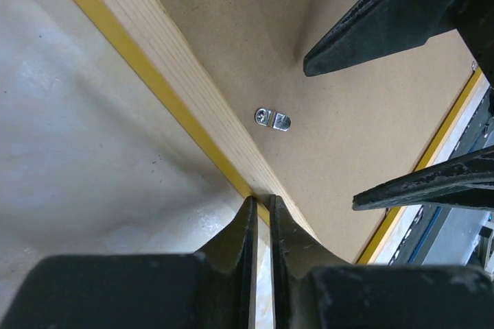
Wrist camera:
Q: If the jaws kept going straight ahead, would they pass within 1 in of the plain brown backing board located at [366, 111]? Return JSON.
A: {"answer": false}
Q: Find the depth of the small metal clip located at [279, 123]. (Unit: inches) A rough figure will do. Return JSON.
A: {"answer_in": 6}
